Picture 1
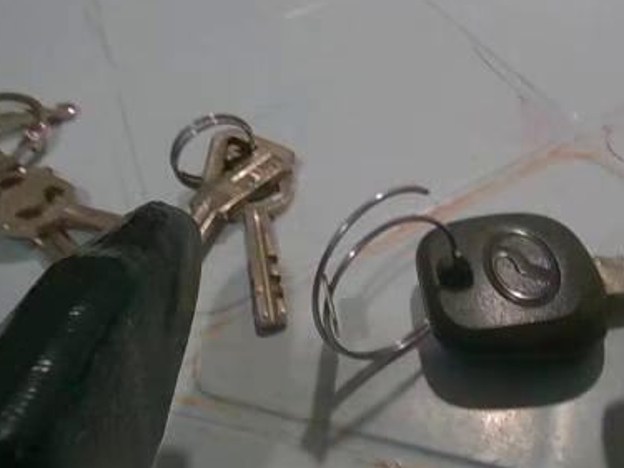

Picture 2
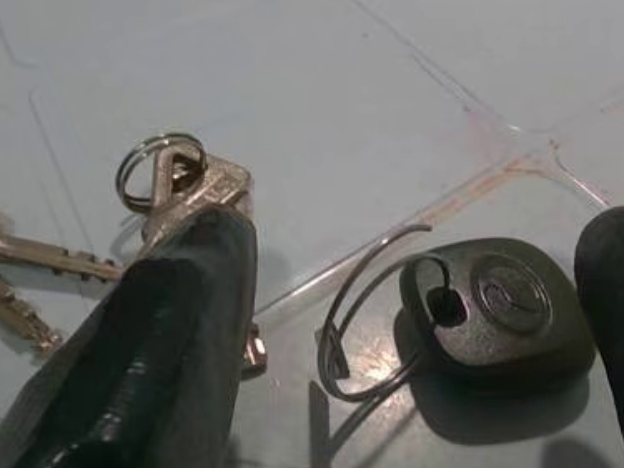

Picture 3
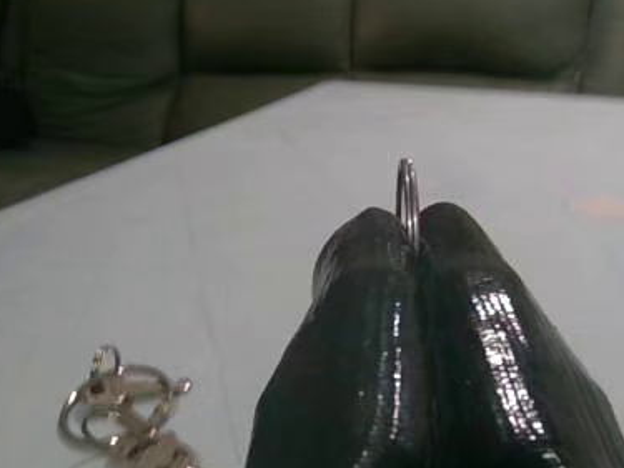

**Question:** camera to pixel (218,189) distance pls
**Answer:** About 50 cm.

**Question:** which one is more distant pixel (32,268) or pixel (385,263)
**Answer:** Pixel (32,268).

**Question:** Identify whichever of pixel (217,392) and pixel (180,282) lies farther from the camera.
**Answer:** Pixel (180,282).

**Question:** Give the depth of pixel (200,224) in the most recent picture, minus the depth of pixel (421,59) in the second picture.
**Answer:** 25 cm.

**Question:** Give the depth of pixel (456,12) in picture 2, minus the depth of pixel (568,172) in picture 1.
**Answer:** 6 cm.

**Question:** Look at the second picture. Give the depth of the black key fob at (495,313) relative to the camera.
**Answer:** About 11 cm.

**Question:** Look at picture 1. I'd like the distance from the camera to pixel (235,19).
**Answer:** About 23 cm.

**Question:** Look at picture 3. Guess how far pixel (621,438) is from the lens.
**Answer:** About 6 cm.

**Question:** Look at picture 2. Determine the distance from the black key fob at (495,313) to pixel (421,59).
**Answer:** About 10 cm.

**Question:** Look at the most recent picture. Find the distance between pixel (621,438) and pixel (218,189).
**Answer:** About 46 cm.

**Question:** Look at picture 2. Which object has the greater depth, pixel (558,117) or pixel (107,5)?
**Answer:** Pixel (107,5).

